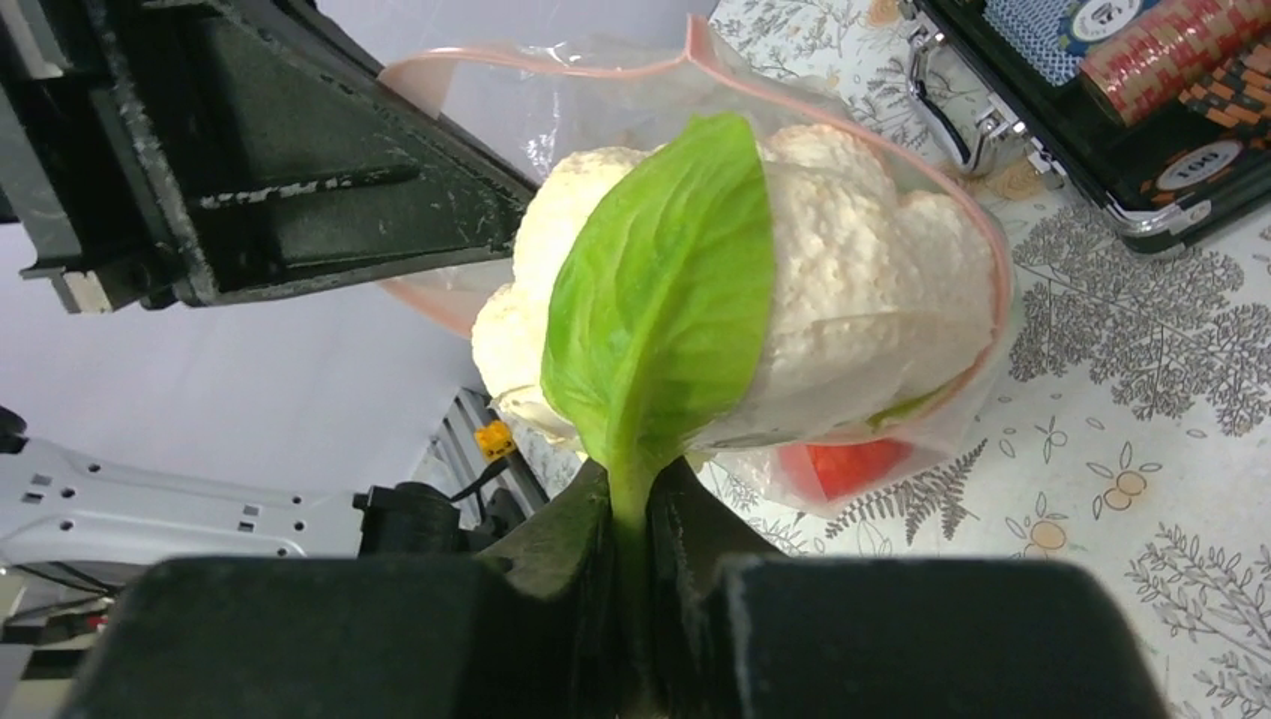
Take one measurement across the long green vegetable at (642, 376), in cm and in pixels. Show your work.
Physical span ~ 3.1 cm
Edges: (545, 341), (730, 408)
Span in pixels = sqrt((730 - 545)**2 + (408 - 341)**2) = 197 px
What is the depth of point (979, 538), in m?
0.29
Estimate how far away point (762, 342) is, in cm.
8.9
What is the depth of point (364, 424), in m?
0.75
